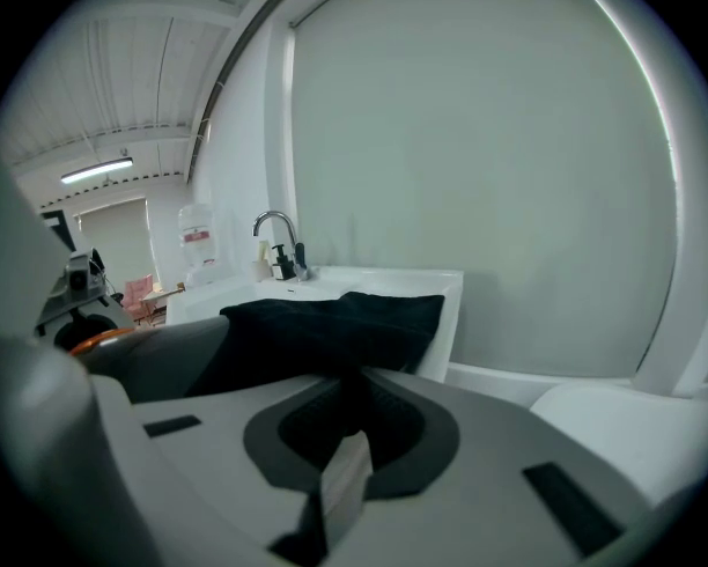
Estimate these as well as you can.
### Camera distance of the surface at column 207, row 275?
111.0 centimeters.

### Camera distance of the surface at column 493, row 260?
41.4 centimeters.

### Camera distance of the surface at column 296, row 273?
61.4 centimeters.

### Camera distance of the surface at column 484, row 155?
34.1 centimeters.

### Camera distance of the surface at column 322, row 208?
72.3 centimeters.

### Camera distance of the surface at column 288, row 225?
55.9 centimeters.

